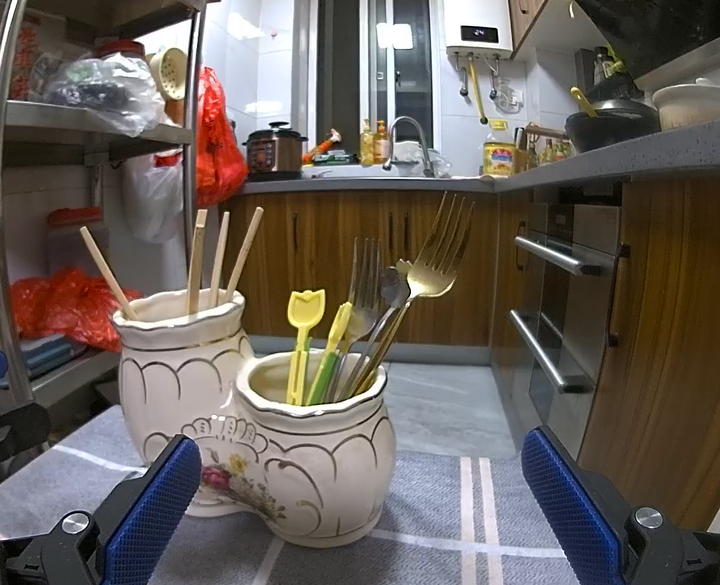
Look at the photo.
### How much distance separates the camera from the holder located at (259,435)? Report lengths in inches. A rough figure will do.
Depth: 7 in.

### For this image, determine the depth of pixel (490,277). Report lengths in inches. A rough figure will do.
63 in from the camera.

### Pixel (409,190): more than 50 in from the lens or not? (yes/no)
Yes.

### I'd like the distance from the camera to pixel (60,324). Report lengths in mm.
It's 558 mm away.

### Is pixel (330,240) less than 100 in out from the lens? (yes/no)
Yes.

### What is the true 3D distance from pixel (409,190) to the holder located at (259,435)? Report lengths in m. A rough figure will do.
Estimated: 1.49 m.

